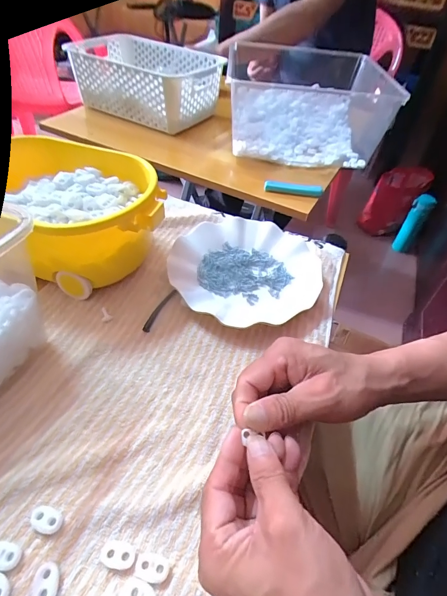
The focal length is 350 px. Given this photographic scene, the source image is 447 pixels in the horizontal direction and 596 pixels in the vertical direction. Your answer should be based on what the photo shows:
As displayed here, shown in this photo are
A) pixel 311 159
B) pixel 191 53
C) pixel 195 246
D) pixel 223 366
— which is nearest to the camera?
pixel 223 366

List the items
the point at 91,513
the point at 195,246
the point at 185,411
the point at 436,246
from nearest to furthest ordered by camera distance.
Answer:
the point at 91,513 → the point at 185,411 → the point at 195,246 → the point at 436,246

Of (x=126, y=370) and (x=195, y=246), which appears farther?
(x=195, y=246)

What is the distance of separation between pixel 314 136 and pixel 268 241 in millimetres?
395

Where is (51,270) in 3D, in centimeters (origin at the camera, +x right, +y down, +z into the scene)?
(-18.4, -3.0, 36.9)

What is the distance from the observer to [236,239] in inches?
18.69

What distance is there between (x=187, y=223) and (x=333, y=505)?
1.315ft

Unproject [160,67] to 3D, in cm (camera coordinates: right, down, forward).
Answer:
(-15.2, -55.9, 83.9)

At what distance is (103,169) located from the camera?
44.1cm

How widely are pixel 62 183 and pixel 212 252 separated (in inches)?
7.64

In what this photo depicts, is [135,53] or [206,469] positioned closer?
[206,469]

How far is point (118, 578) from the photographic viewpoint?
0.757 feet

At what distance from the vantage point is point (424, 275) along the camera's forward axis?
1.357 m

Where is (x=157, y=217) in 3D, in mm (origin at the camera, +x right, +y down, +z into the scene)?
(-70, -85, 368)

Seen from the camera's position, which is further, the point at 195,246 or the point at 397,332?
the point at 397,332

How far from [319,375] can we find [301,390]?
0.056 ft

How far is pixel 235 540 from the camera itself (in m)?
0.201

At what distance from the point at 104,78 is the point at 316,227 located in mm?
897

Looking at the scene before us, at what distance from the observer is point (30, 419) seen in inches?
11.55

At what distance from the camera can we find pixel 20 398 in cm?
30.4

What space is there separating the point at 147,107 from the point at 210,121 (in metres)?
0.148

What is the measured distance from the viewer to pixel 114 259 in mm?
373

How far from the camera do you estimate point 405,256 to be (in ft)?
4.472
